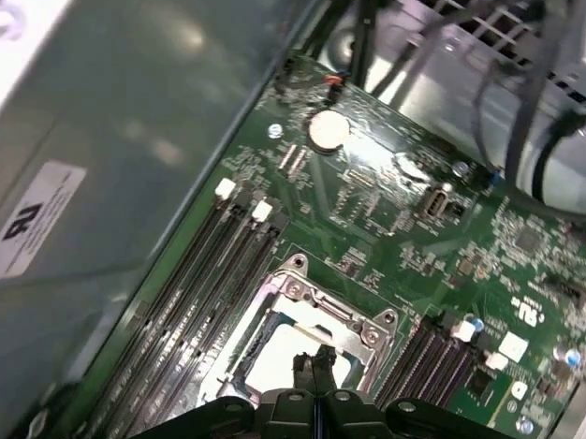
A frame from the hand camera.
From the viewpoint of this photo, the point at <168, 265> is 19.2 cm away.
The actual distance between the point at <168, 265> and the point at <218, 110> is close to 8.5 cm.
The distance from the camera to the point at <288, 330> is 18.6 cm.
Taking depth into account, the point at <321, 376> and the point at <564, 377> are 15.7 cm apart.
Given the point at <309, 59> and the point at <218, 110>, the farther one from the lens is the point at <309, 59>.
